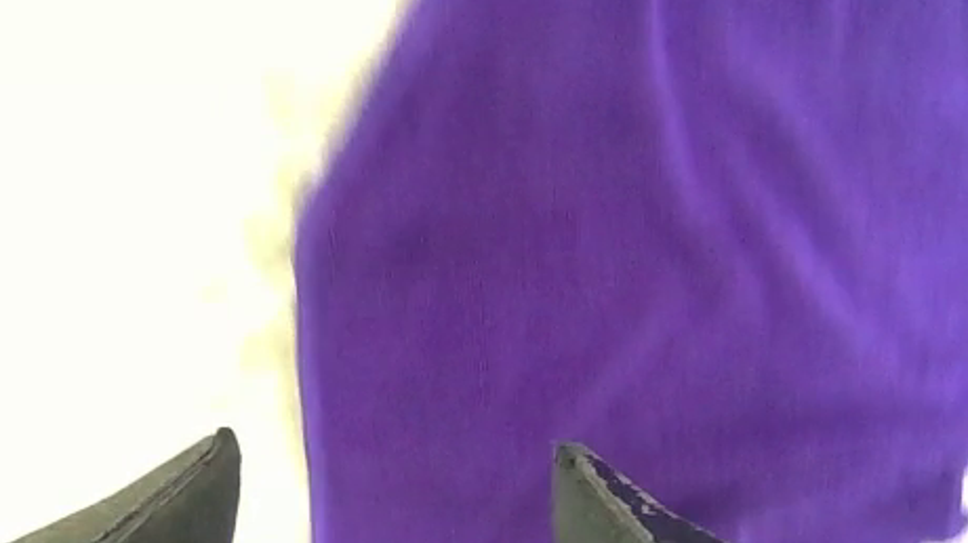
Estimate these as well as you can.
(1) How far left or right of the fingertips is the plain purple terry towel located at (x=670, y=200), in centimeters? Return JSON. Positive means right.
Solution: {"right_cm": 8.4}
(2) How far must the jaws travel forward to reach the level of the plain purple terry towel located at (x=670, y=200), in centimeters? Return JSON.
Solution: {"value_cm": 13.2}
